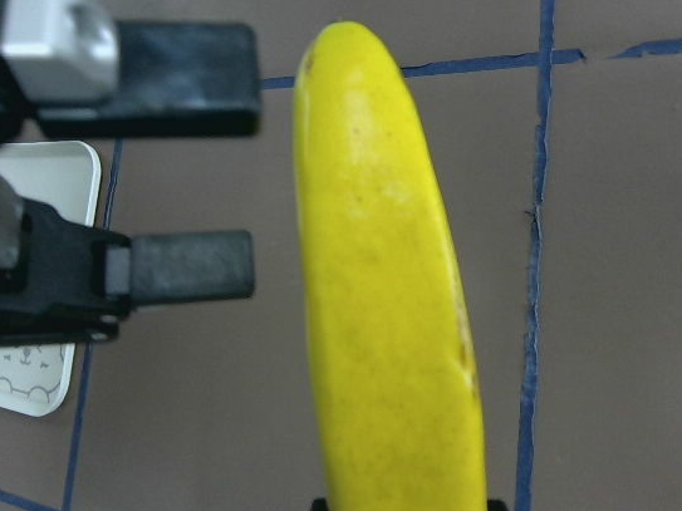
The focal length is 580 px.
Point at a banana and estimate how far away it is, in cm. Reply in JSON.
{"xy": [388, 335], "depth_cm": 11.8}
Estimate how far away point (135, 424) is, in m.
0.509
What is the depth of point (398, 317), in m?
0.118
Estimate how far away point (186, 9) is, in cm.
56.0
